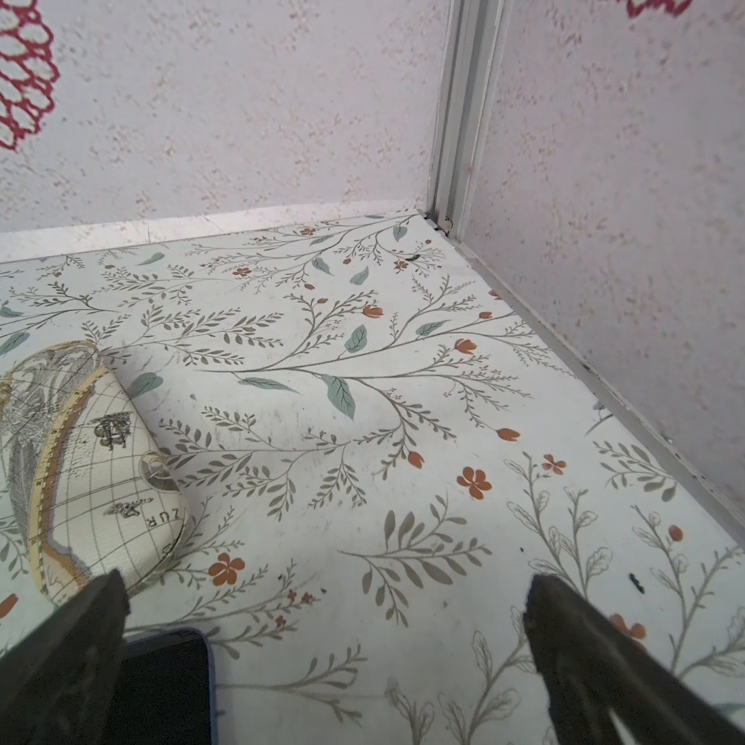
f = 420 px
The camera is separated from the phone near (162, 702) by 15.2 centimetres.
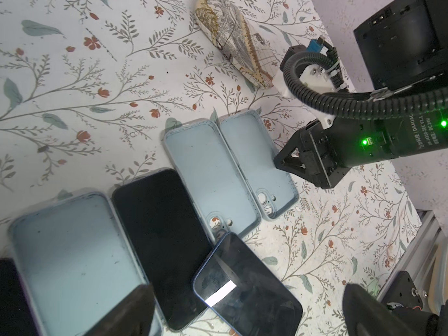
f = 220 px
The camera is separated from the pale blue-grey phone case near (244, 131) by 32.1 centimetres.
